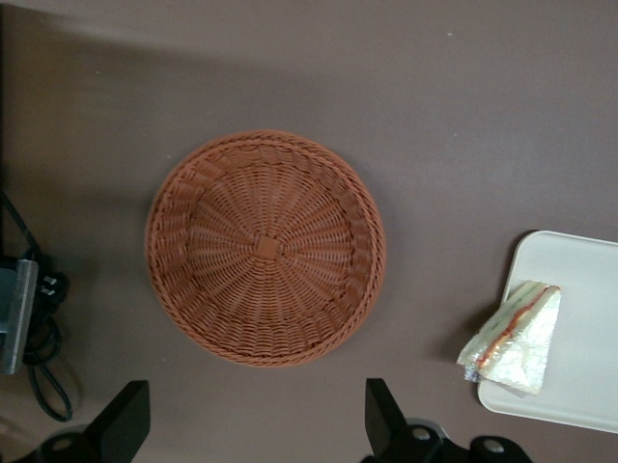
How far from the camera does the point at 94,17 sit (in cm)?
46.8

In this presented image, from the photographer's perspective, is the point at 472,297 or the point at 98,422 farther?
the point at 472,297

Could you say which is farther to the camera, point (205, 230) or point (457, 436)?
point (457, 436)

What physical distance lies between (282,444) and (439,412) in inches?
9.28

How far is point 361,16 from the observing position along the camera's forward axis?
17.99 inches

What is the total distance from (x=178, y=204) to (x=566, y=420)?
2.010 ft

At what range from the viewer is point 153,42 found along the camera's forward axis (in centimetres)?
47.0

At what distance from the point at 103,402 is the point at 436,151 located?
0.595 m

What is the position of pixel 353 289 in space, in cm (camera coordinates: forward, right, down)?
(47.9, 5.4, 6.8)

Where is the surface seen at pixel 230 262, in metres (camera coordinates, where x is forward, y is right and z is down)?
(0.500, -0.108, 0.035)

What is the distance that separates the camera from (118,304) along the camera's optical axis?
52.8 cm

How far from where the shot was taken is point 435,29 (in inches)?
17.95

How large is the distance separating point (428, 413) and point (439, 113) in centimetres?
41.8

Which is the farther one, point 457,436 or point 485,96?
point 457,436

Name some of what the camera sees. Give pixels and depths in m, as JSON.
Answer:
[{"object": "basket", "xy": [266, 249], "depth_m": 0.495}, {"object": "sandwich", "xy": [513, 335], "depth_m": 0.478}]

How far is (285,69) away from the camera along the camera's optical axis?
1.542 ft

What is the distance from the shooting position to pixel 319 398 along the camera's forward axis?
21.27 inches

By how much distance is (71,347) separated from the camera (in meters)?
0.541
